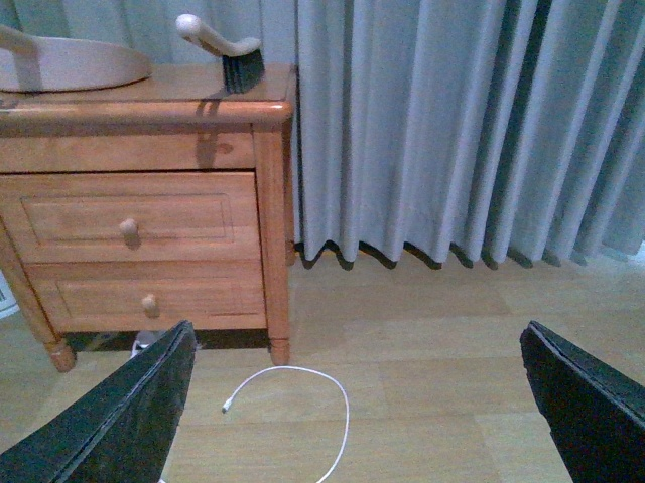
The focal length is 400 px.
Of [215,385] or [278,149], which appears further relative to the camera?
[215,385]

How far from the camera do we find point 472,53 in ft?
2.63

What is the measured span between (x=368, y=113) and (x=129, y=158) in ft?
1.67

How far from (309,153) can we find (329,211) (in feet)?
0.52

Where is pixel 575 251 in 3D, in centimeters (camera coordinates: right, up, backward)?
(65.2, -1.2, -102.5)

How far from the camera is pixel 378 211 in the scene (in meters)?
1.00

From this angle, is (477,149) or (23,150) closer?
(23,150)

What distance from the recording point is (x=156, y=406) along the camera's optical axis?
82 millimetres

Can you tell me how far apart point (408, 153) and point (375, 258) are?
0.36m

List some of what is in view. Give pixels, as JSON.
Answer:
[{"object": "dustpan", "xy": [66, 62]}, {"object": "white cable", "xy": [347, 411]}]

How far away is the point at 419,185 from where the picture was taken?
96.6 cm

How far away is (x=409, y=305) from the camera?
994mm

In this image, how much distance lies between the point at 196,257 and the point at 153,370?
0.59 meters

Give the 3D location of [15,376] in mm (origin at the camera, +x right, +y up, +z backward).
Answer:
(-600, -255, -776)

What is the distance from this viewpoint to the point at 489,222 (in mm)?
1012

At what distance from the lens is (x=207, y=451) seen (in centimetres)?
65.2

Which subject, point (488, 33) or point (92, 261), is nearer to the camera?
point (92, 261)

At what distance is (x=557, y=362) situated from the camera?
3.39 inches
